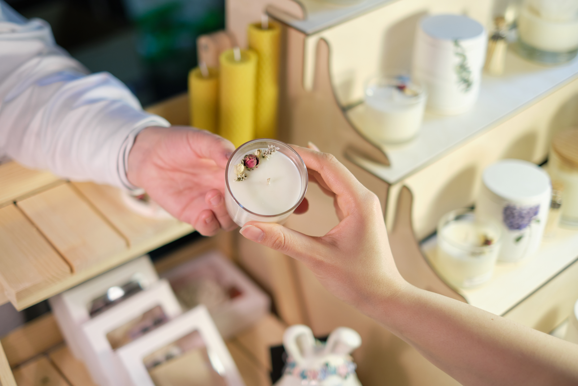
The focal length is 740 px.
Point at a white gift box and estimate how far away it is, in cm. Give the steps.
Location: (91, 290)
Endpoints: (59, 325), (149, 259)
Span in pixels = √((149 − 59)² + (325 − 259)²) = 112 px
Actual span ≈ 12.1 cm
Depth = focal length × actual span ÷ span in pixels = 740 × 12.1 ÷ 112 = 79.9 cm
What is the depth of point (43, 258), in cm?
68.9
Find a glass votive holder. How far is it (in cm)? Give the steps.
Location: (264, 182)
Endpoints: (236, 223), (288, 145)
Span in pixels = √((288 − 236)² + (223 − 145)²) = 94 px
Actual span ≈ 7.3 cm
Depth = focal length × actual span ÷ span in pixels = 740 × 7.3 ÷ 94 = 57.5 cm
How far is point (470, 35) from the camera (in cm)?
73.1
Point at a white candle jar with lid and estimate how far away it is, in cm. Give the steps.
Location: (516, 205)
Endpoints: (510, 160), (522, 258)
Span in pixels = √((522 − 510)² + (258 − 160)²) = 99 px
Actual span ≈ 9.9 cm
Depth = focal length × actual span ÷ span in pixels = 740 × 9.9 ÷ 99 = 74.0 cm
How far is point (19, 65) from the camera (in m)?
0.728
